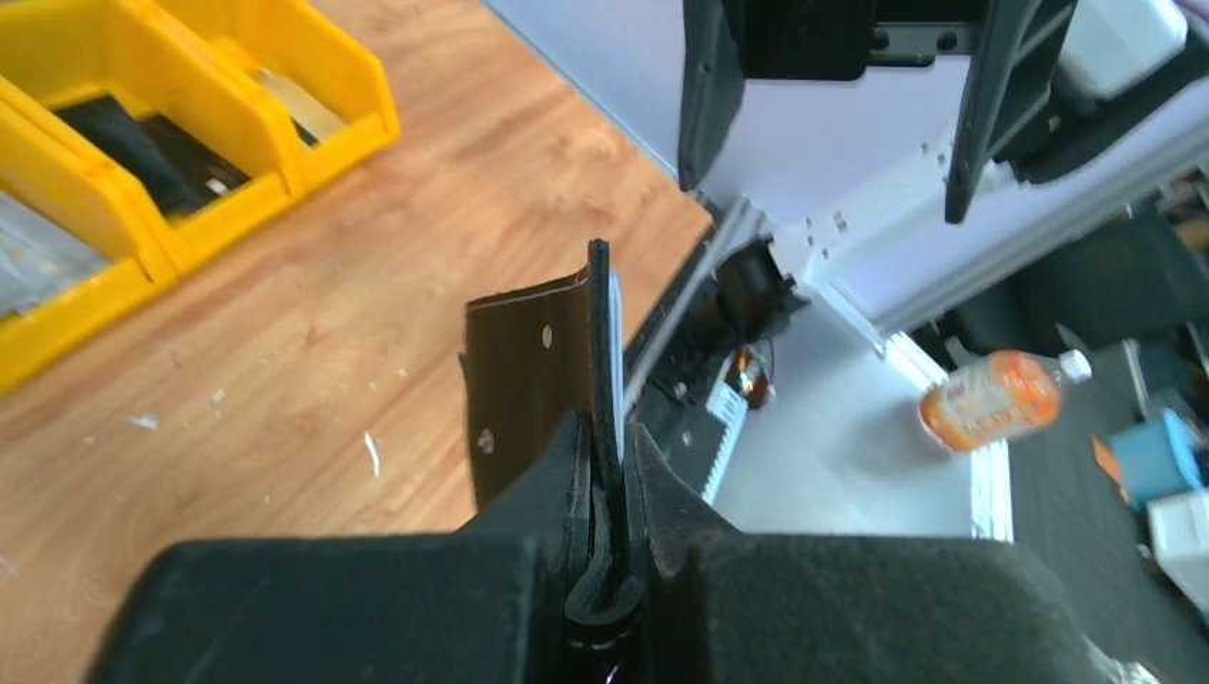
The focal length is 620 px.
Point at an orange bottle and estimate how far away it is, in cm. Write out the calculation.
Position in the image: (997, 399)
Edges: (992, 353), (1019, 434)
Apparent size = √((1019 − 992)² + (434 − 353)²) = 85 px
True size ≈ 11.1 cm
Distance from the camera = focal length × true size ÷ apparent size = 620 × 11.1 ÷ 85 = 81.0 cm
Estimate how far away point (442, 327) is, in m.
0.526
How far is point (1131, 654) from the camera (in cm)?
254.8
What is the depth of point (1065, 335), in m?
1.994
